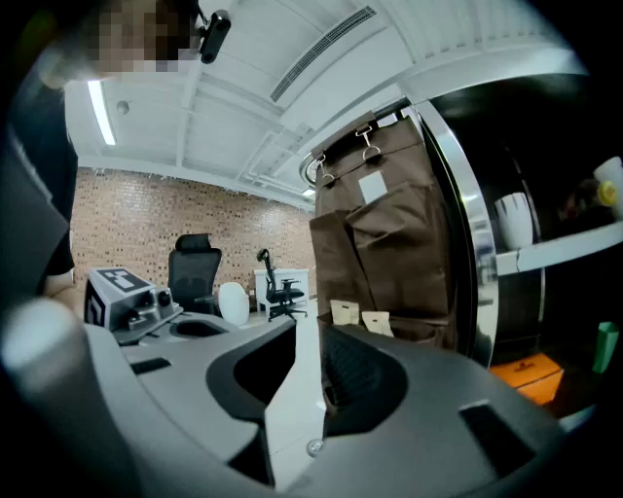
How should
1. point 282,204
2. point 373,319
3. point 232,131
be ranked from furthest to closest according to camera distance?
point 282,204 > point 232,131 > point 373,319

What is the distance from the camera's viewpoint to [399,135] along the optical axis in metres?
0.191

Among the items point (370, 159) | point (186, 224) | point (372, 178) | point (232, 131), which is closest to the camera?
point (372, 178)

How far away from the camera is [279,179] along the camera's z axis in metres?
2.868

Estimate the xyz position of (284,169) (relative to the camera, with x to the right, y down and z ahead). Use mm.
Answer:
(-512, -1484, 2577)

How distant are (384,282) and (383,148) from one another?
0.728 feet

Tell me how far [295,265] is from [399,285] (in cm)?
320.9

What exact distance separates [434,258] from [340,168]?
9.25 inches

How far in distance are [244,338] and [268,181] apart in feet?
10.328

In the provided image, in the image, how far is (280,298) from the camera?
2.122 m

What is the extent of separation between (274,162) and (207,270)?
2.205 meters

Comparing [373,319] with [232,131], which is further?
[232,131]

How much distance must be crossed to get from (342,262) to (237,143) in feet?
8.433

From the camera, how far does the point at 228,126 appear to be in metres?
1.528

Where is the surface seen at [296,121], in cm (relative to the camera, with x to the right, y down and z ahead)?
(-18.2, -150.8, 142.4)

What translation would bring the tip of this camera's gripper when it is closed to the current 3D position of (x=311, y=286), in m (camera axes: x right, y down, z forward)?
(0.013, 0.825, 3.152)

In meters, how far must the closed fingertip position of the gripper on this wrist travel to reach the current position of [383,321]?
0.141

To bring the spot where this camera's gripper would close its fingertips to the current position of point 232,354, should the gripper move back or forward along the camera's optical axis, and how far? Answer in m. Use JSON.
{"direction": "back", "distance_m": 0.054}

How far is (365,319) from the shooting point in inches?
7.86

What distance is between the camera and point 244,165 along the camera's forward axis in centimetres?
221.3

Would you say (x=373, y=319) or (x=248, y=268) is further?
(x=248, y=268)

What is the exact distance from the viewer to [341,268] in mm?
259

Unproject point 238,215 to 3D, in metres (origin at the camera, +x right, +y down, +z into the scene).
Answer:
(-1.402, -0.624, 2.634)

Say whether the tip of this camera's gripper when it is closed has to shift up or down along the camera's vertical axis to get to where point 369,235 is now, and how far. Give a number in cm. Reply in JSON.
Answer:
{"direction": "up", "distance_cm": 6.8}

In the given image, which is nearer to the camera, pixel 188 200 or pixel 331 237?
pixel 331 237

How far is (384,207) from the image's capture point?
16.2 cm

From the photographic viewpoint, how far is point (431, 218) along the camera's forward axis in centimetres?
14.3
